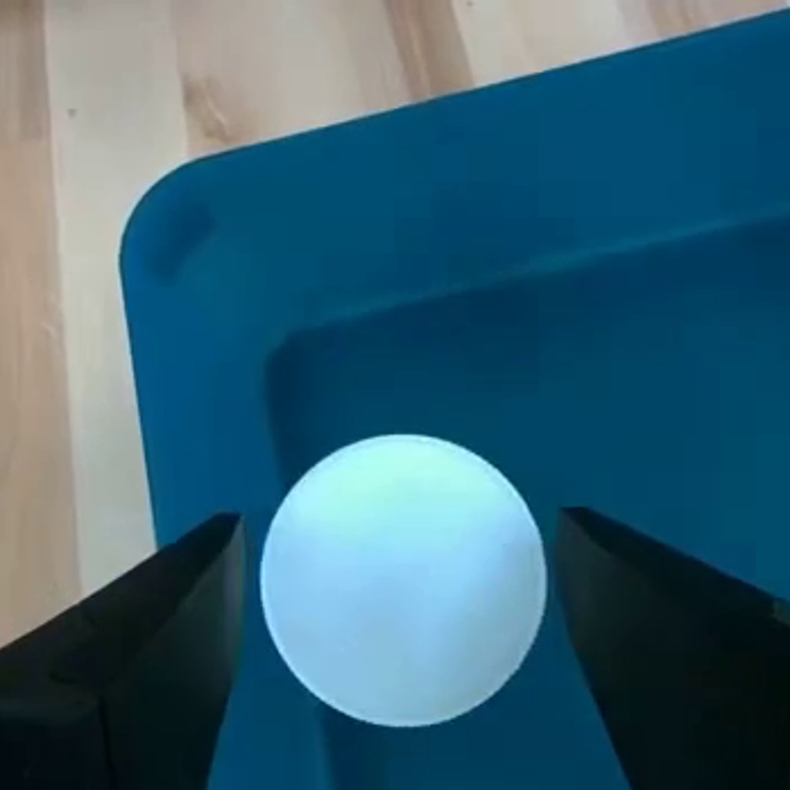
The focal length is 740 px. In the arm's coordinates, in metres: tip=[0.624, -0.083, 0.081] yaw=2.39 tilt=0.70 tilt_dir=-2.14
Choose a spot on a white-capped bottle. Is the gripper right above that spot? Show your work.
White-capped bottle: at (401, 576)
Spot straight below the gripper: (398, 548)
Offset right in the image: about 0.000 m
Offset up in the image: about -0.004 m
Image right, in the arm's axes = (cos(yaw), sin(yaw)) = (cos(2.39), sin(2.39)) = (-0.731, 0.683)
Image up, in the arm's axes = (-sin(yaw), cos(yaw)) = (-0.683, -0.731)
Move = offset right * image right + offset up * image up = 0.000 * (-0.731, 0.683) + (-0.004) * (-0.683, -0.731) = (0.003, 0.003) m
Target = tip + move = (0.624, -0.083) + (0.003, 0.003) = (0.627, -0.080) m
Length of the move = sqrt(0.003^2 + 0.003^2) = 0.004 m
Lined up (within 0.02 m)? 0.004 < 0.02, so yes
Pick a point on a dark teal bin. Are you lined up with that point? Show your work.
Dark teal bin: at (684, 297)
Spot straight below the gripper: (398, 548)
Offset right in the image: about 0.072 m
Offset up in the image: about 0.074 m
Image right, in the arm's axes = (cos(yaw), sin(yaw)) = (cos(2.39), sin(2.39)) = (-0.731, 0.683)
Image up, in the arm's axes = (-sin(yaw), cos(yaw)) = (-0.683, -0.731)
Move = offset right * image right + offset up * image up = 0.072 * (-0.731, 0.683) + 0.074 * (-0.683, -0.731) = (-0.103, -0.005) m
Target = tip + move = (0.624, -0.083) + (-0.103, -0.005) = (0.521, -0.088) m
Length of the move = sqrt((-0.103)^2 + (-0.005)^2) = 0.103 m
Lined up (within 0.02 m)? 0.103 >= 0.02, so no
